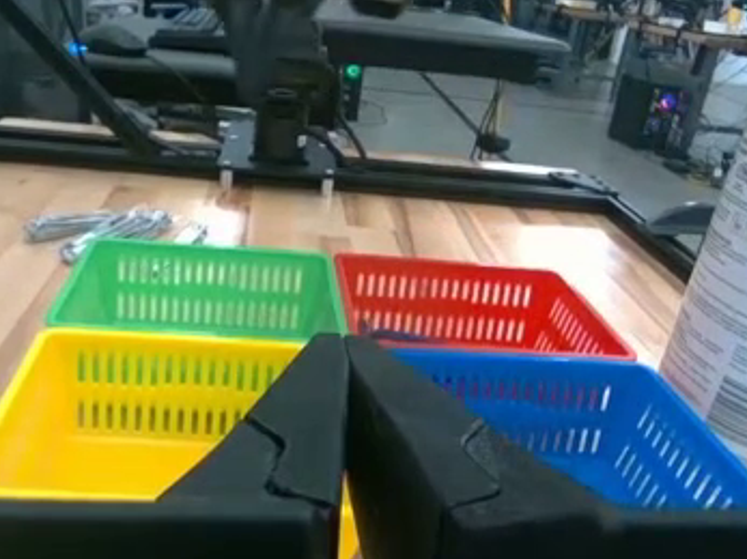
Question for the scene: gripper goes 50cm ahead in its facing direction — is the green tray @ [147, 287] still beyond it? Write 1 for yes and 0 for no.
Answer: 0
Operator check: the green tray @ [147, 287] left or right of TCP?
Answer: Left.
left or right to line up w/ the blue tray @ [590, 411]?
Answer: Right.
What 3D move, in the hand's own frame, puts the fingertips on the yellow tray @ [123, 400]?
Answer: Left by 9.1cm, down by 13.8cm, forward by 19.7cm.
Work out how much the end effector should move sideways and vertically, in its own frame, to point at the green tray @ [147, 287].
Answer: Left by 10.0cm, down by 12.8cm.
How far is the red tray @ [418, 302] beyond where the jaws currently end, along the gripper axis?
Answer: Approx. 32.0cm.
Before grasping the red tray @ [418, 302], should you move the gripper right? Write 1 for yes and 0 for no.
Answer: 1
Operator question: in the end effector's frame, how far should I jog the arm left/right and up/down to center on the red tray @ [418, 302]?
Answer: Right by 7.5cm, down by 14.2cm.
